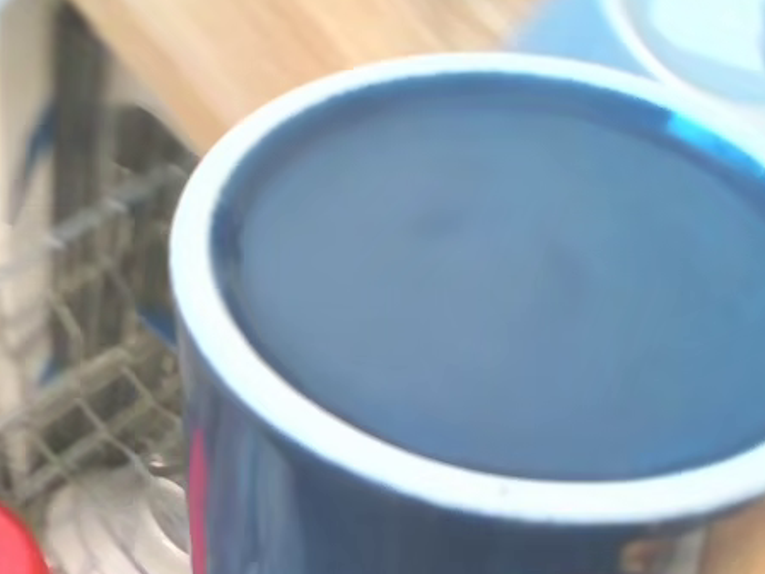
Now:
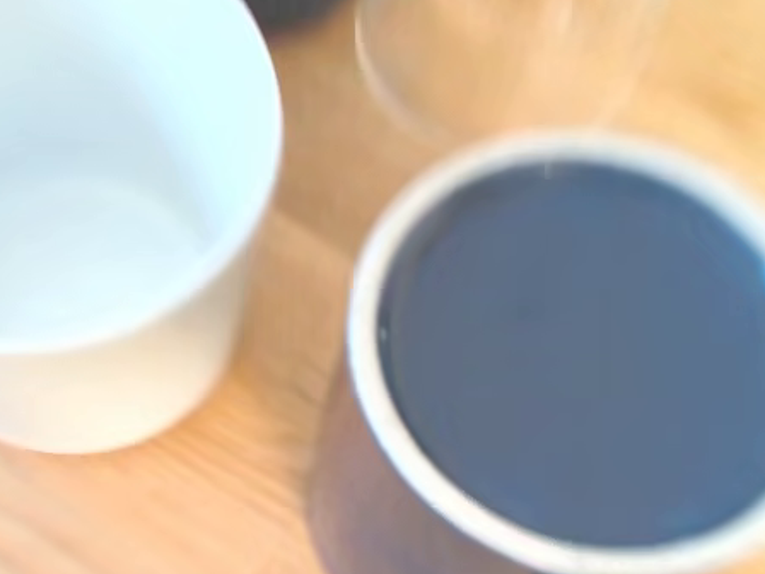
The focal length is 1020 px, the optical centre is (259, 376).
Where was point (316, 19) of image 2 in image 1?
out of view
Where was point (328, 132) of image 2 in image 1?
out of view
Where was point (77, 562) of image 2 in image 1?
out of view
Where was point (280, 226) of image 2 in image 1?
out of view
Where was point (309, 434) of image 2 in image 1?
out of view
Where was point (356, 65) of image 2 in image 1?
out of view
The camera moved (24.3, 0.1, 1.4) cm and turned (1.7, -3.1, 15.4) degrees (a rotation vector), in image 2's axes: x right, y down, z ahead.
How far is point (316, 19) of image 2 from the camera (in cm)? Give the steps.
Match in image 1: out of view, so can't triangulate
Depth ~ 32.9 cm
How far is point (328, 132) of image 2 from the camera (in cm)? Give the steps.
Match in image 1: out of view, so can't triangulate
Depth ~ 31.9 cm
